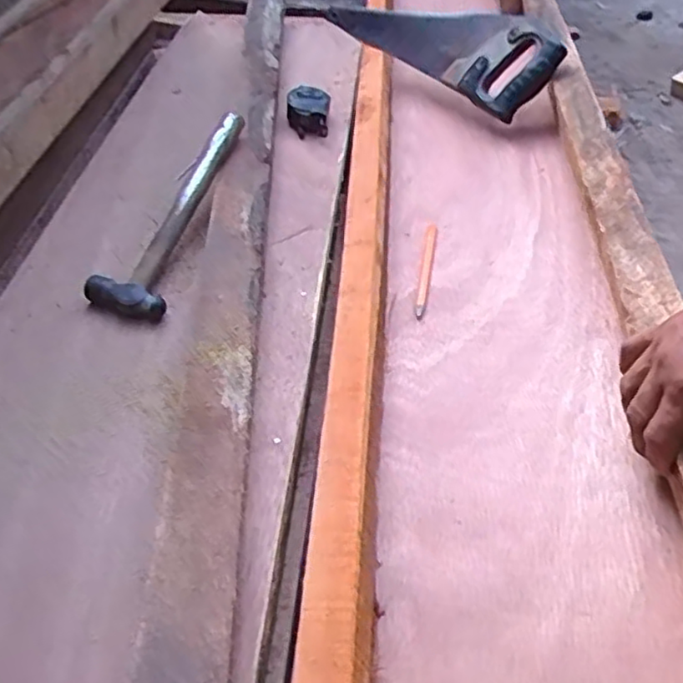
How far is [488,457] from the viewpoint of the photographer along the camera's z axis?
1.798ft

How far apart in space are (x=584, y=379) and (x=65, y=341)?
0.47 metres

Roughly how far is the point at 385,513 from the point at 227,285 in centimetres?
25.5

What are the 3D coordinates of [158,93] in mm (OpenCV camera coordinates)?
(-257, -348, 926)

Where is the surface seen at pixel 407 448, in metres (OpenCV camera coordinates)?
(0.057, 0.094, 0.577)

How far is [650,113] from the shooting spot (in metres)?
1.22

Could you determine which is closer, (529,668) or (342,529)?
(529,668)

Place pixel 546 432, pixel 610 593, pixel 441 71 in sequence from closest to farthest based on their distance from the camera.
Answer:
1. pixel 610 593
2. pixel 546 432
3. pixel 441 71

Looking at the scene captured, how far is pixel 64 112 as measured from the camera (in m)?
0.81

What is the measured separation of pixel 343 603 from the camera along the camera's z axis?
0.44 meters

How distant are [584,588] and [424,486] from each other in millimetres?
143

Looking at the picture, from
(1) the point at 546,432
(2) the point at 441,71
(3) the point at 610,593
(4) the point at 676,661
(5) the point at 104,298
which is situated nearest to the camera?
(4) the point at 676,661

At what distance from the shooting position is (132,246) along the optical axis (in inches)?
28.09

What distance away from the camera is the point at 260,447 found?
54.4 cm

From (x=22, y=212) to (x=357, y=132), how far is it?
42.4 cm

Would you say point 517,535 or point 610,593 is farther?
point 517,535

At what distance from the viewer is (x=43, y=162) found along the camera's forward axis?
76.6 cm

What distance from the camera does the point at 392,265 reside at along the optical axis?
75.0 centimetres

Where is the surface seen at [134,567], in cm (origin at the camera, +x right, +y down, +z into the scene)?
(-14.5, 15.9, 46.4)

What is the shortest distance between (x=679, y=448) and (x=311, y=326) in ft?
1.09

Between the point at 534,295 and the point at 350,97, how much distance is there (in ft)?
1.53

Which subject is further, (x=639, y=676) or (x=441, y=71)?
(x=441, y=71)

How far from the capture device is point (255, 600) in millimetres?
454
